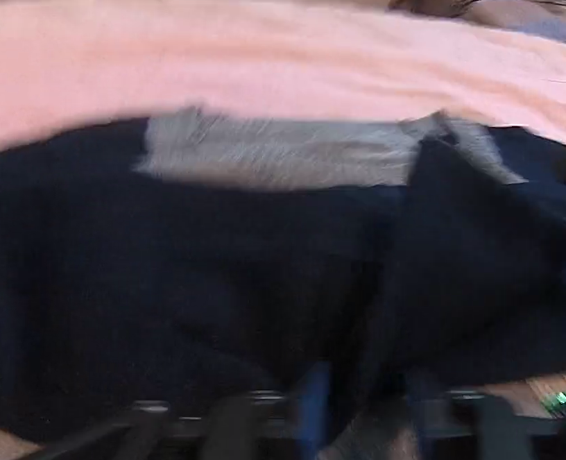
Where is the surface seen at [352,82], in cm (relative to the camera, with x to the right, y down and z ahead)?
(4.8, -10.5, 35.8)

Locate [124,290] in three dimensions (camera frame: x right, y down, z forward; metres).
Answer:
(-0.054, 0.020, 0.168)

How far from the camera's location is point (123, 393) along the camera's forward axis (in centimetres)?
14.6

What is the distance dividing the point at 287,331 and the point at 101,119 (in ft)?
0.598

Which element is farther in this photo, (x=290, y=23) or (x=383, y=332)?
(x=290, y=23)

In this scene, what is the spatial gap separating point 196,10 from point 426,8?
80.5 cm

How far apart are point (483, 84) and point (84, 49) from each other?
322 millimetres

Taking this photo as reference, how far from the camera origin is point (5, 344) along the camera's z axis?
15.1 centimetres

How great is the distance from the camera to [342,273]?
0.545 ft

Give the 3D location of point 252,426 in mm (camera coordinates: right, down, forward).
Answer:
(-6, 35, 89)

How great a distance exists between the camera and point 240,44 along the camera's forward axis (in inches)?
15.70

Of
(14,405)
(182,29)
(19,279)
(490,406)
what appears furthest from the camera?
(182,29)

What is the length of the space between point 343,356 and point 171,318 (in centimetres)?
5.6

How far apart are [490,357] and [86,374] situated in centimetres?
13.0

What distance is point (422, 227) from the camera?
165 millimetres

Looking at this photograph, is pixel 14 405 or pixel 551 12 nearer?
pixel 14 405

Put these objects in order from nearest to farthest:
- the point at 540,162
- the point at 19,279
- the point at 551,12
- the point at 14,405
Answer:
the point at 14,405
the point at 19,279
the point at 540,162
the point at 551,12

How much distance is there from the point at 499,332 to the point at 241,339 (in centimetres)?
8.6

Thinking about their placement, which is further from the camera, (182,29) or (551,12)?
(551,12)

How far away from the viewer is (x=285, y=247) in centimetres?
17.1

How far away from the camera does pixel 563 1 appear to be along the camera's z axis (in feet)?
3.362

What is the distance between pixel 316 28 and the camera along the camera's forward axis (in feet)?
1.464

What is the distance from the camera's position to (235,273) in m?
0.174
